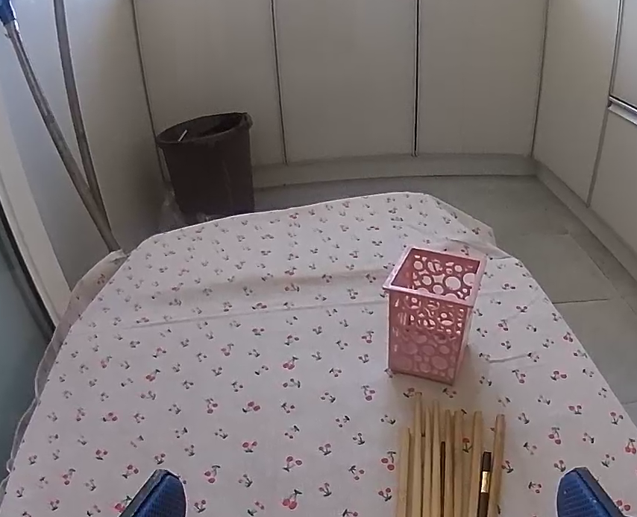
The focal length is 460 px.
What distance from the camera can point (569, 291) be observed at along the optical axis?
3.055 feet

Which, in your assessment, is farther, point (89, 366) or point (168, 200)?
point (168, 200)

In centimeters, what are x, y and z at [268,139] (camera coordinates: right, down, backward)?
(-15.8, -36.8, -138.4)

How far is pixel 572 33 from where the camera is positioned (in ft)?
3.406

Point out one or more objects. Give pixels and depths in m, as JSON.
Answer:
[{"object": "upright pink holder", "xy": [434, 323], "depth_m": 0.382}]

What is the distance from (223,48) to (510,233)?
37.69 inches

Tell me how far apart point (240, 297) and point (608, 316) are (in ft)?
2.545

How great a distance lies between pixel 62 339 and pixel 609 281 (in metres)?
1.114

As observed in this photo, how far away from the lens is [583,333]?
2.663 ft

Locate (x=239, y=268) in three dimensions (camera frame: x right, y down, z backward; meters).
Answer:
(-0.105, 0.011, -0.607)

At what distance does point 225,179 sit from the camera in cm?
116.2

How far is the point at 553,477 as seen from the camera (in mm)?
310

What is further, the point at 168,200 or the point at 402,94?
the point at 402,94

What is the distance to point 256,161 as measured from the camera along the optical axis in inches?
56.02

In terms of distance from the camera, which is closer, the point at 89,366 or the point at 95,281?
the point at 89,366

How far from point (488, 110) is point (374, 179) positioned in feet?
1.420

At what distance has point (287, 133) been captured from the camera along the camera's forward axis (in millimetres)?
1377

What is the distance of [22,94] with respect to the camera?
0.632 m
